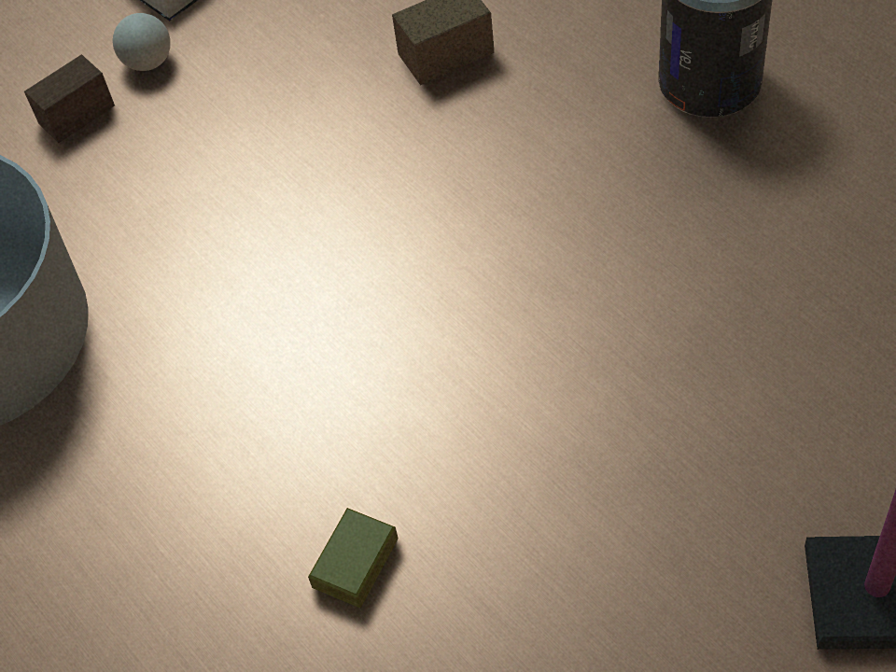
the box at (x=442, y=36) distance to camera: 110 centimetres
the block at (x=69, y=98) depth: 110 centimetres
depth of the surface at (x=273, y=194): 108 centimetres
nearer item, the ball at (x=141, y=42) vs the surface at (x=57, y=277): the surface at (x=57, y=277)
